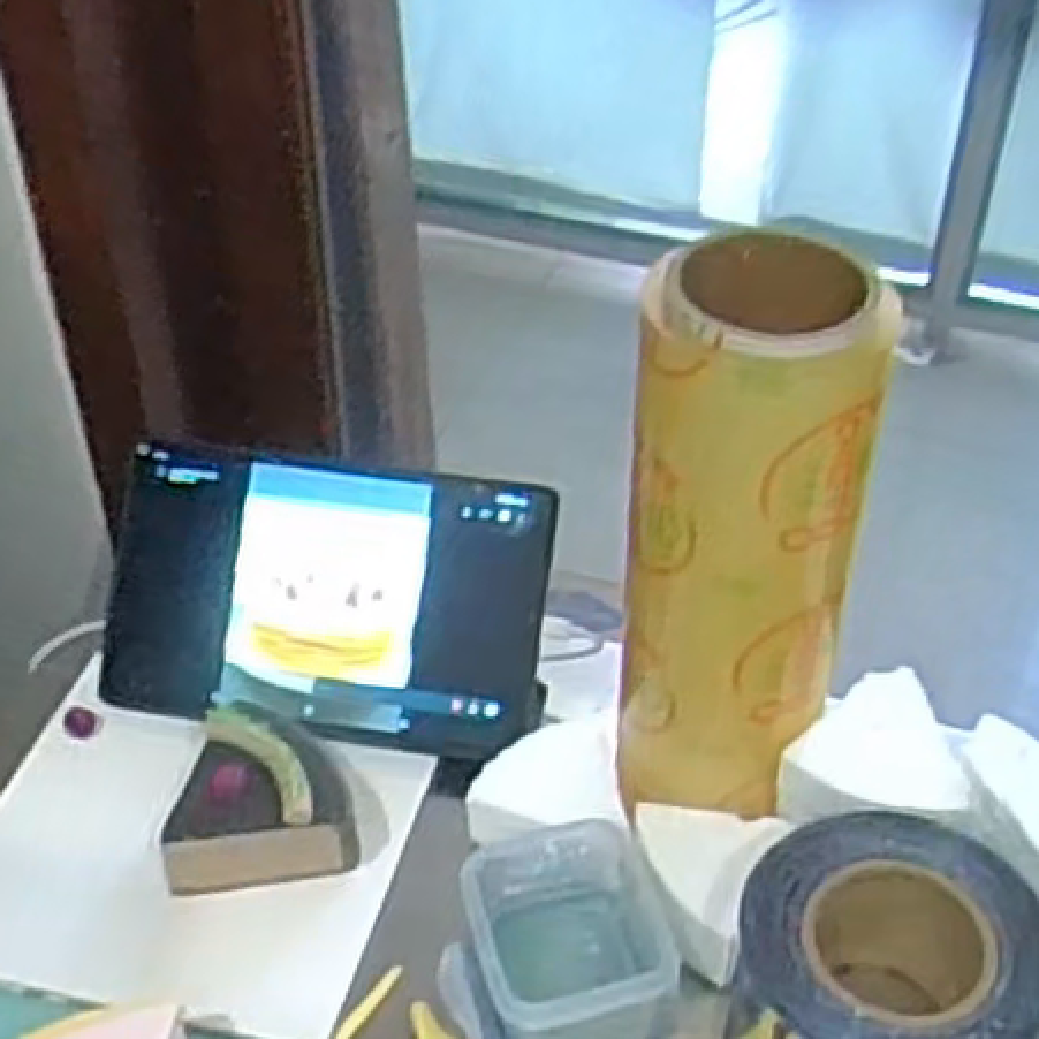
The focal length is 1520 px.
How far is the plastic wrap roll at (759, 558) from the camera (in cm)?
70.0
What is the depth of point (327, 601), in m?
0.823
